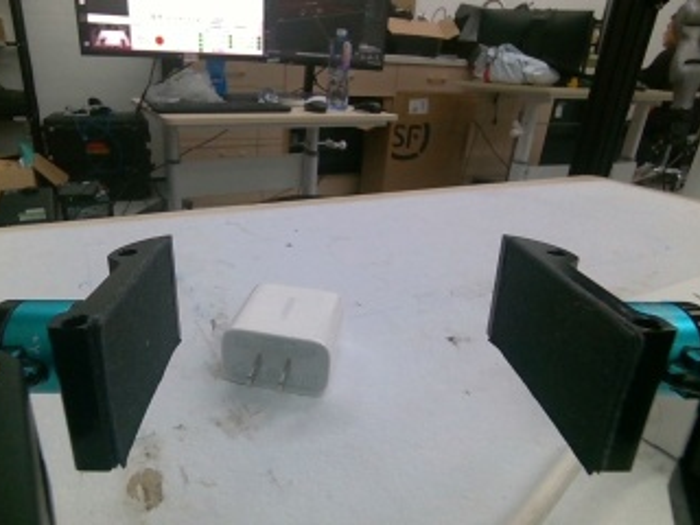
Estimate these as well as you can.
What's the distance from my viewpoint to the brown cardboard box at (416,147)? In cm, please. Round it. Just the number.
270
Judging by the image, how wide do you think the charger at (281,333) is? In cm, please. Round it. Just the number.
5
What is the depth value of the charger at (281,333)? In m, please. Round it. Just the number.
0.20
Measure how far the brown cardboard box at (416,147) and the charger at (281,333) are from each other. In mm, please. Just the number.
2687
